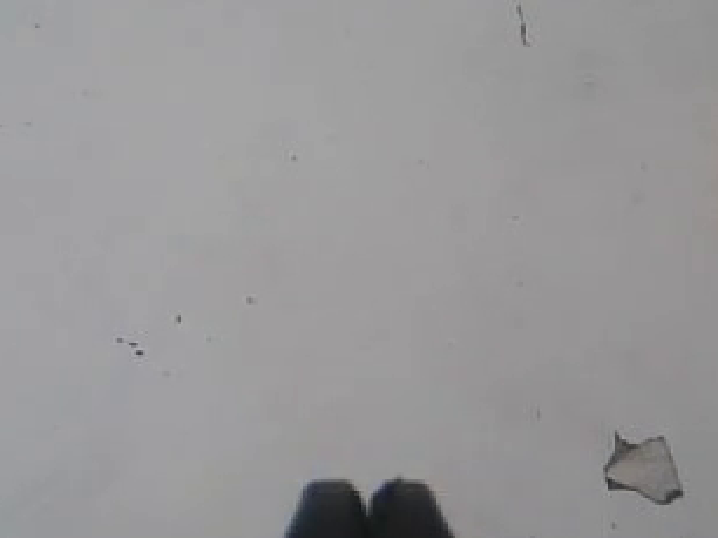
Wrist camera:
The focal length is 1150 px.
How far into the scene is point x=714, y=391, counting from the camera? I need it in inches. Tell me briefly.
It's 13.2 inches away.
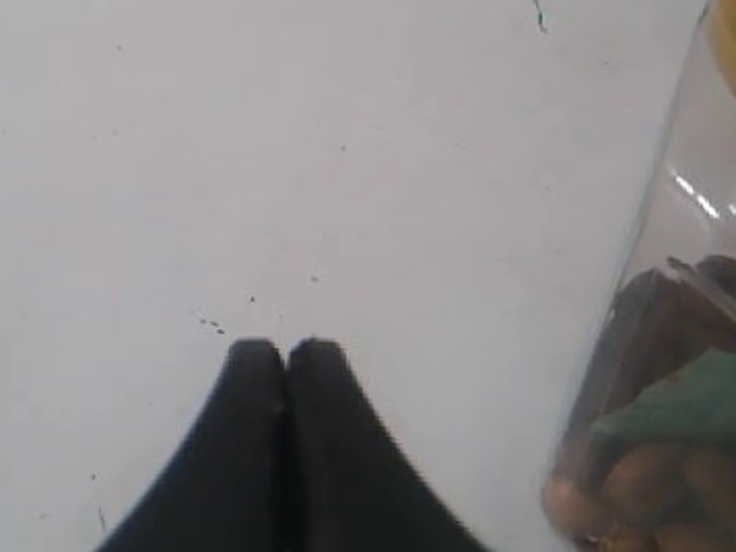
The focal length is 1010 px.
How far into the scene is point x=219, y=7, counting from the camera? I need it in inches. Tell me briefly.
It's 17.3 inches away.
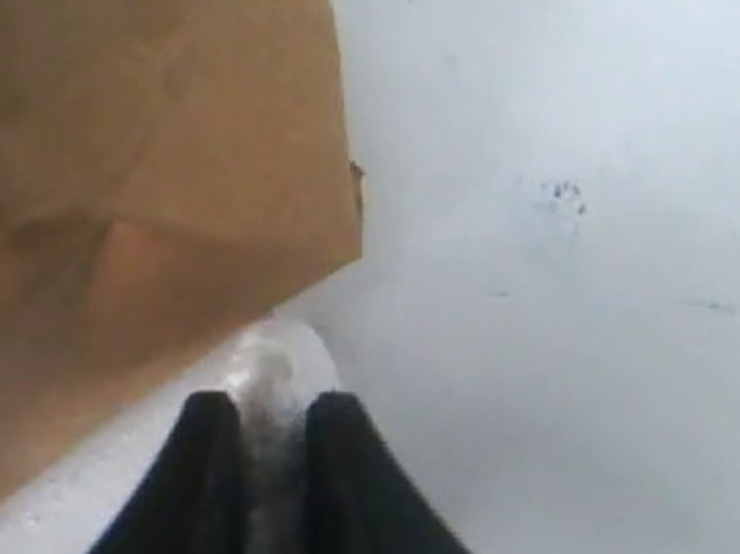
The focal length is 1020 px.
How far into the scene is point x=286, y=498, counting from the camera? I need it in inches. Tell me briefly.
It's 3.9 inches away.
